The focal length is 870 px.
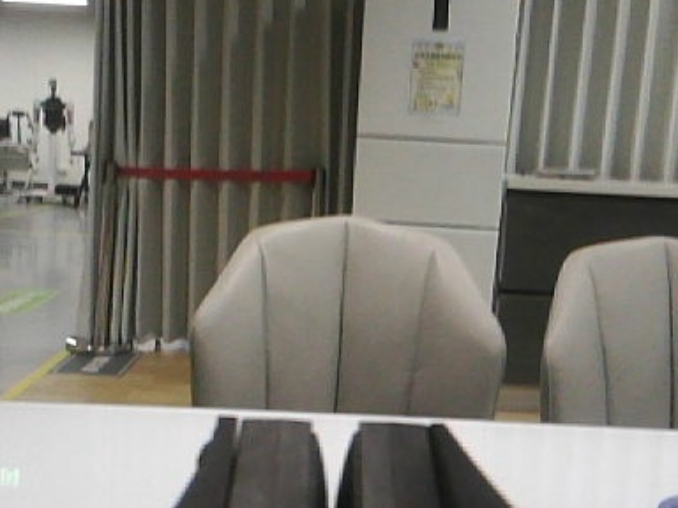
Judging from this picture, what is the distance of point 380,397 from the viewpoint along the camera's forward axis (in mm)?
1311

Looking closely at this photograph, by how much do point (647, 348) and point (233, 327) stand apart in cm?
62.7

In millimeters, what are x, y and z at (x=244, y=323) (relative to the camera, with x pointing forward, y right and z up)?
(1255, -137, -101)

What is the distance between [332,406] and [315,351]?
0.089m

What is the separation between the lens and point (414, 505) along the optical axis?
0.320 ft

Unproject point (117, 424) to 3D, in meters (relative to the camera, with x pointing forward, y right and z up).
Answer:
(0.838, -0.214, -0.165)

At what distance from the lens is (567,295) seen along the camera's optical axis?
1.301m

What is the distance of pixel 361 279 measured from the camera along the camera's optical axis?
1.345m

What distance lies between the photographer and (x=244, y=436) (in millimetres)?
107

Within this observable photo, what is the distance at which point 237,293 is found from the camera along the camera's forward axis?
4.112 feet

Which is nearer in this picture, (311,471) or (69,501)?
(311,471)

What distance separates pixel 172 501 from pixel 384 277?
27.79 inches

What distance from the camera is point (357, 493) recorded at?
3.92 inches

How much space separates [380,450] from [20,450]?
728 millimetres

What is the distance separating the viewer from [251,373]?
125.9 cm

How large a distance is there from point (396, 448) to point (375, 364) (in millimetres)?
1219

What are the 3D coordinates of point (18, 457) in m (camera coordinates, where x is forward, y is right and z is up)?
(0.742, -0.273, -0.174)

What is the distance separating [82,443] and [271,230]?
61.3 centimetres

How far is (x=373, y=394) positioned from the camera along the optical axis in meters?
1.314
